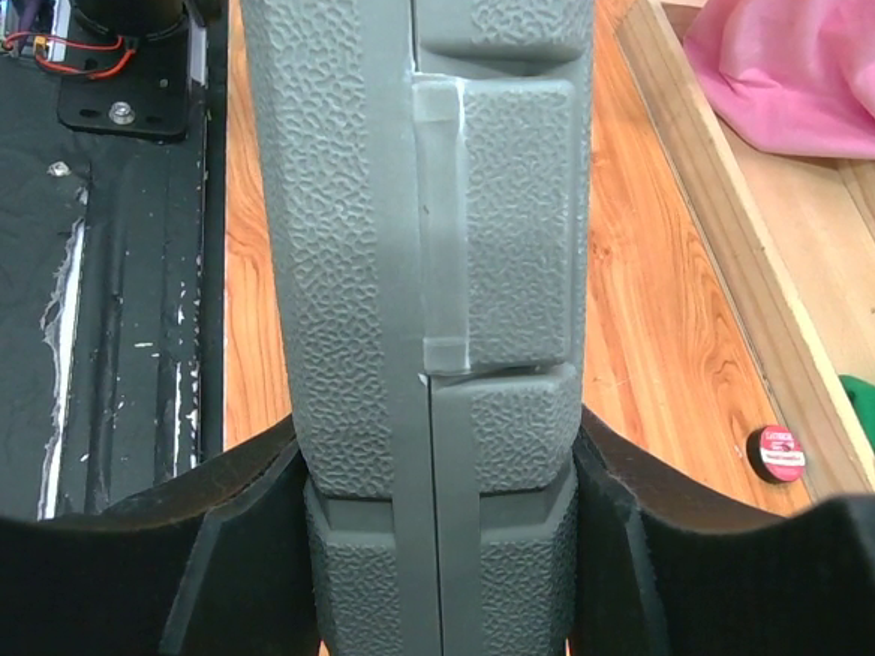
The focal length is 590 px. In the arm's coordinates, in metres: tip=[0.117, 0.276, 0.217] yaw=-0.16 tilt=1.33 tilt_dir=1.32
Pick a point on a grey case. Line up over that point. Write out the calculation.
Grey case: pixel (421, 92)
Going straight down, the gripper lands at: (331, 505)
Offset right in the image ≈ -0.033 m (measured parallel to the ground, though from here the point appears right of the landing spot)
Offset up in the image ≈ 0.011 m
Image right, in the arm's axes = (cos(yaw), sin(yaw)) = (cos(-0.16), sin(-0.16)) = (0.987, -0.159)
Image up, in the arm's axes = (-sin(yaw), cos(yaw)) = (0.159, 0.987)
Move = offset right · image right + offset up · image up = -0.033 · (0.987, -0.159) + 0.011 · (0.159, 0.987) = (-0.031, 0.016) m
Goal = tip + move = (0.117, 0.276) + (-0.031, 0.016) = (0.086, 0.292) m
Distance to move = √((-0.031)² + 0.016²) = 0.035 m
Lined up before the move (within 0.02 m)? 0.035 ≥ 0.02, so no
